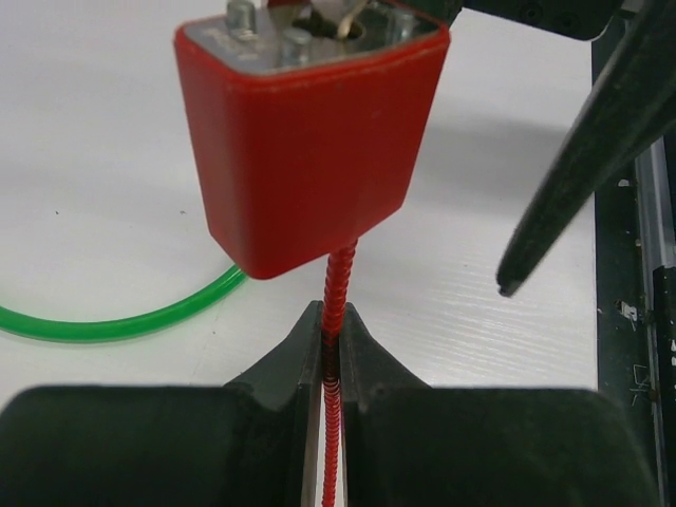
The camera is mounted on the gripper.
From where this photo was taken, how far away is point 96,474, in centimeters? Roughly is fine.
Point 96,474 sits about 3 centimeters away.
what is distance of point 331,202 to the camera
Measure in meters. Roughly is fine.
Around 0.07 meters.
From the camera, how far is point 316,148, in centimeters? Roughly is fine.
Point 316,148 sits about 6 centimeters away.
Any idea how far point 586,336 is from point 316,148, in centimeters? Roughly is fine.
They're about 26 centimeters apart.
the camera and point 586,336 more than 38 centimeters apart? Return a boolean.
false
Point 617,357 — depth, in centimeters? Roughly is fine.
Point 617,357 sits about 27 centimeters away.
